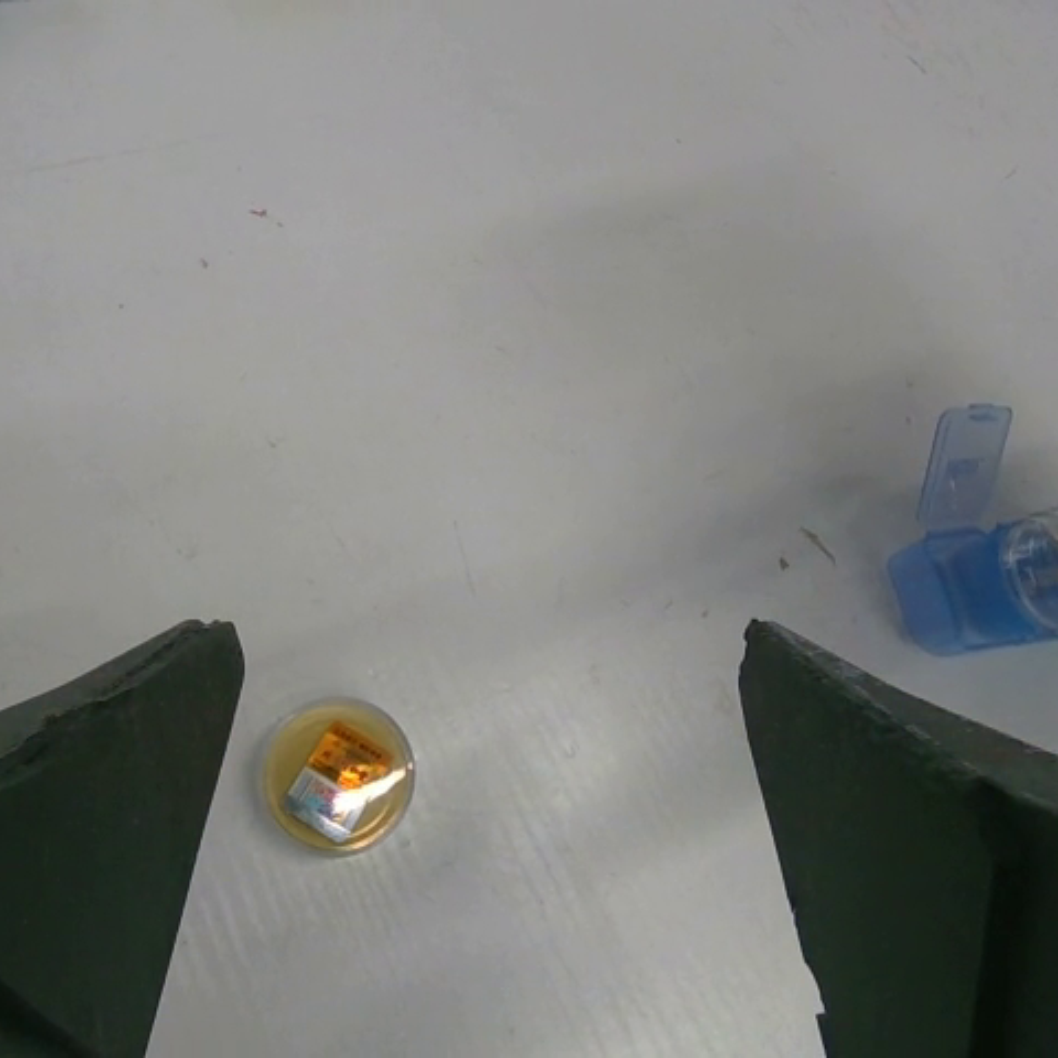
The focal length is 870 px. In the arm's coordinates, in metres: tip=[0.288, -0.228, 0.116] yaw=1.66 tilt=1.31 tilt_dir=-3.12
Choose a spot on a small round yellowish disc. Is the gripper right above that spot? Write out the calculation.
Small round yellowish disc: at (338, 761)
Going straight down, the gripper lands at: (406, 736)
Error right in the picture ≈ -0.017 m
Error up in the picture ≈ -0.008 m
Picture right, in the arm's axes = (cos(yaw), sin(yaw)) = (cos(1.66), sin(1.66)) = (-0.089, 0.996)
Picture up, in the arm's axes = (-sin(yaw), cos(yaw)) = (-0.996, -0.089)
Move = error right × picture right + error up × picture up = -0.017 × (-0.089, 0.996) + (-0.008) × (-0.996, -0.089) = (0.009, -0.016) m
Target = tip + move = (0.288, -0.228) + (0.009, -0.016) = (0.297, -0.244) m
Distance to move = √(0.009² + (-0.016)²) = 0.018 m
Lined up (within 0.02 m)? 0.018 < 0.02, so yes
